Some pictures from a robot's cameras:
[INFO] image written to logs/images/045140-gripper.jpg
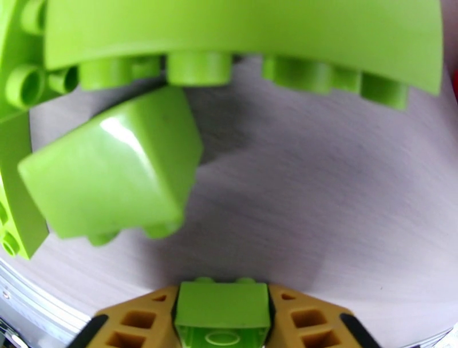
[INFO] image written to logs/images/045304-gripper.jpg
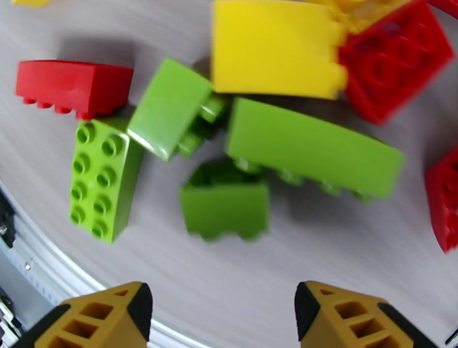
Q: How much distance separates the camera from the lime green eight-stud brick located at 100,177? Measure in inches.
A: The photo places the lime green eight-stud brick located at 100,177 at a depth of 4.0 inches.
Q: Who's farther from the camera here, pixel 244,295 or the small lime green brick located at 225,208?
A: Of pixel 244,295 and the small lime green brick located at 225,208, the one with the larger depth is pixel 244,295.
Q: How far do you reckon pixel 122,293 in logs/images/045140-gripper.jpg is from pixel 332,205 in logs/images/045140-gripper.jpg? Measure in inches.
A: In the real scene, pixel 122,293 in logs/images/045140-gripper.jpg and pixel 332,205 in logs/images/045140-gripper.jpg are separated by 3.9 inches, point to point.
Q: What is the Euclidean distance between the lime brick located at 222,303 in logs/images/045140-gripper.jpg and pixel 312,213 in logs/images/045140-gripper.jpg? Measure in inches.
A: distance from the lime brick located at 222,303 in logs/images/045140-gripper.jpg to pixel 312,213 in logs/images/045140-gripper.jpg is roughly 1.7 inches
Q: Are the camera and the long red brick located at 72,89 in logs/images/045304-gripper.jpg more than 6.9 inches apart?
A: No
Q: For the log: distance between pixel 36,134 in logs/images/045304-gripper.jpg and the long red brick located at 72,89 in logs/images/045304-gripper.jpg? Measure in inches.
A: The segment joining pixel 36,134 in logs/images/045304-gripper.jpg and the long red brick located at 72,89 in logs/images/045304-gripper.jpg has a length of 3.2 inches.
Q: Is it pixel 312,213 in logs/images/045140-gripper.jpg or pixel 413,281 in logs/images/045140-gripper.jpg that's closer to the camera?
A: Looking at pixel 312,213 in logs/images/045140-gripper.jpg and pixel 413,281 in logs/images/045140-gripper.jpg, what sits nearer the lens is pixel 312,213 in logs/images/045140-gripper.jpg.
